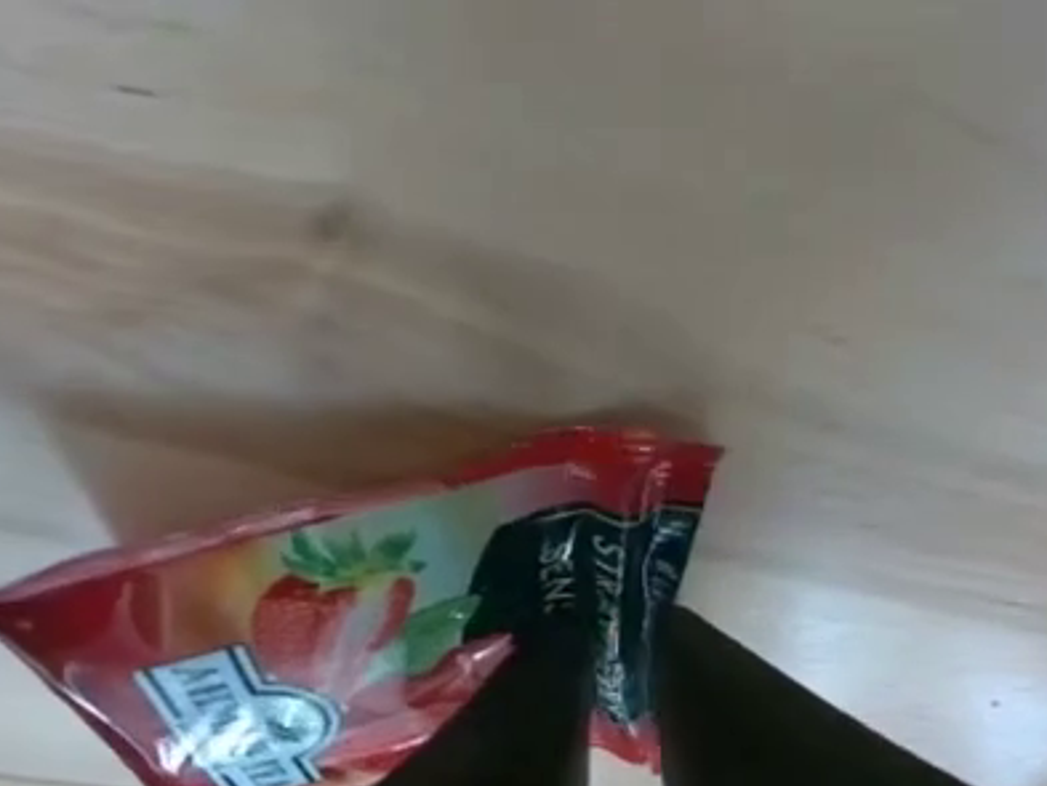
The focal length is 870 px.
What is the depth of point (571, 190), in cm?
6.2
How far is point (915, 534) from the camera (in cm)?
9.2
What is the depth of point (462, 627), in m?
0.086
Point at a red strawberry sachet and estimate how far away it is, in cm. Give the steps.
Location: (270, 648)
Endpoints: (44, 679), (675, 588)
Size in pixels = √((675 − 44)² + (679 − 588)²) = 638 px
Real size ≈ 6.2 cm
Distance = focal length × real size / size in pixels = 870 × 6.2 / 638 = 8.5 cm
